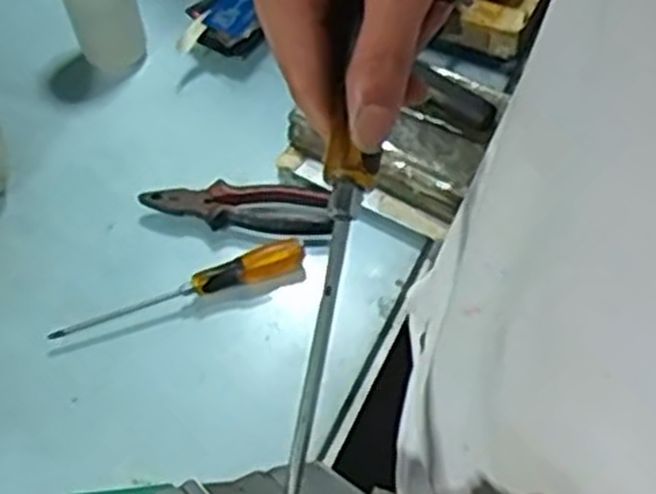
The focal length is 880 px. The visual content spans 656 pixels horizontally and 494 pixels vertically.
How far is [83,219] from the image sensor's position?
88.4 centimetres

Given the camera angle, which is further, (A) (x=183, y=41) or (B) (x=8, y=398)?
(A) (x=183, y=41)

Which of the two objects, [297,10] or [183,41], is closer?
[297,10]

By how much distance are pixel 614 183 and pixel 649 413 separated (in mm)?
69

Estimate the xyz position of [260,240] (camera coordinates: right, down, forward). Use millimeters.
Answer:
(-65, -6, 850)

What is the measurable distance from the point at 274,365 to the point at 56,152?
0.349 m

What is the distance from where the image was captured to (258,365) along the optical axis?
79.4 cm

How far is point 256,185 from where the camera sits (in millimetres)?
894

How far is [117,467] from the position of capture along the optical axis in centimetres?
74.8

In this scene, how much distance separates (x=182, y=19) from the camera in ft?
3.420

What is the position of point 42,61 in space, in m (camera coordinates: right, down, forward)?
(-0.391, -0.253, 1.207)

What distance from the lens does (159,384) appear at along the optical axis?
0.782 metres

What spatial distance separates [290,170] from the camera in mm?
905

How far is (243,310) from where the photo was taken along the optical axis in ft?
2.679

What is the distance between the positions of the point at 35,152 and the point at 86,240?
0.453 ft

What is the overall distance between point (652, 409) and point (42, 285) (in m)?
0.687

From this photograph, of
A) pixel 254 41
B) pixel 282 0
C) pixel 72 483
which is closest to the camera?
pixel 282 0

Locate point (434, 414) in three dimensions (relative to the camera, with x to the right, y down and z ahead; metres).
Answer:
(0.046, 0.073, 0.383)

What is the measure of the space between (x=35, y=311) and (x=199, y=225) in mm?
174

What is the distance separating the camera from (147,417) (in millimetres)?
767

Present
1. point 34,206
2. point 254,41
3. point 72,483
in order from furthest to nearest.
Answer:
point 254,41 > point 34,206 > point 72,483

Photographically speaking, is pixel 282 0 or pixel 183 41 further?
pixel 183 41

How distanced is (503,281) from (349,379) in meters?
0.465
